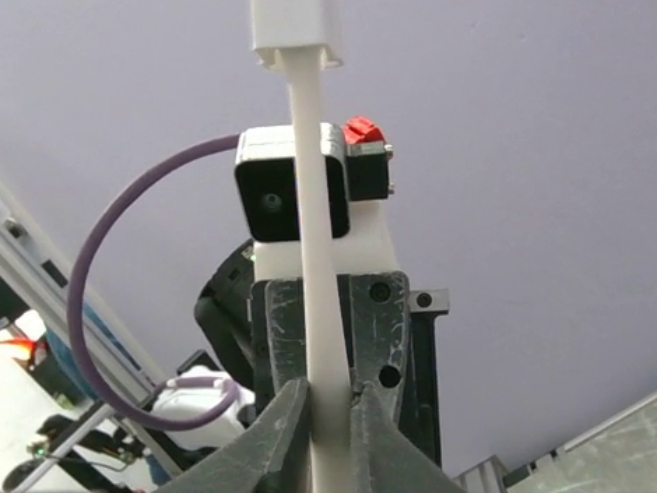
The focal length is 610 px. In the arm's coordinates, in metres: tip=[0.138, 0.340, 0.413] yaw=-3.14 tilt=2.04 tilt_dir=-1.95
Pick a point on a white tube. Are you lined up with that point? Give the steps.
White tube: at (329, 381)
Spot straight below the gripper: below the image
Offset right in the image ≈ 0.004 m
Offset up in the image ≈ -0.008 m, after correcting for the viewing angle (in raw pixels, the point is above the landing spot)
Image right, in the arm's axes = (cos(yaw), sin(yaw)) = (cos(-3.14), sin(-3.14)) = (-1.000, -0.002)
Image up, in the arm's axes = (-sin(yaw), cos(yaw)) = (0.002, -1.000)
Move = offset right × image right + offset up × image up = 0.004 × (-1.000, -0.002) + (-0.008) × (0.002, -1.000) = (-0.004, 0.008) m
New position = tip + move = (0.138, 0.340) + (-0.004, 0.008) = (0.134, 0.348) m
Length of the move = √((-0.004)² + 0.008²) = 0.009 m
Lined up (within 0.02 m)? 0.009 < 0.02, so yes
